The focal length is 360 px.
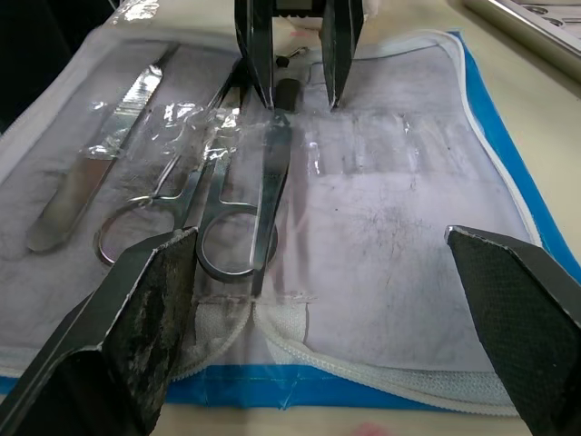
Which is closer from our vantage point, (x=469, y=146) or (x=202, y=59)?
(x=469, y=146)

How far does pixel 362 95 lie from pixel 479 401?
0.12 meters

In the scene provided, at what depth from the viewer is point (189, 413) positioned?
8.0 cm

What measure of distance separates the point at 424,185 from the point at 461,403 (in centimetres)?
6.6

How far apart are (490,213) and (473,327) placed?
4.1cm

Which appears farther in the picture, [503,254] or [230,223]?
[230,223]

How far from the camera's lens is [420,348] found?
88 mm

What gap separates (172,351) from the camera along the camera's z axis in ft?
0.25

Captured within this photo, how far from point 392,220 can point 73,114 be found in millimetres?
130

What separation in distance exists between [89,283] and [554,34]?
0.26m

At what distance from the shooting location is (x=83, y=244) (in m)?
0.10

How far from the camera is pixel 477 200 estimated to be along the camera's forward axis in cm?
11.7

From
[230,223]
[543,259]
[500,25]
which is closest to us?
[543,259]

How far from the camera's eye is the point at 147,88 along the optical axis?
15.6 cm

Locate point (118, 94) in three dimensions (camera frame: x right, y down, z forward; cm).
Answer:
(-7.4, -5.3, 15.3)

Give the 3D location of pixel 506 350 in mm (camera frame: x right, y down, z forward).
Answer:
(45, 28, 72)

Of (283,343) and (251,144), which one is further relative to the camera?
(251,144)

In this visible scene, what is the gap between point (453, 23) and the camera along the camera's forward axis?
0.24m

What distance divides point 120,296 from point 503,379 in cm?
7.8

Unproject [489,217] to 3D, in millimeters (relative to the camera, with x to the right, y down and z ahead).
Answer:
(64, 1, 113)

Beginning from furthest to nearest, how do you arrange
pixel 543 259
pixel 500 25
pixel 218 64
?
pixel 500 25 → pixel 218 64 → pixel 543 259

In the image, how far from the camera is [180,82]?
0.16 m

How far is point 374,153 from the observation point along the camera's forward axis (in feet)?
0.43
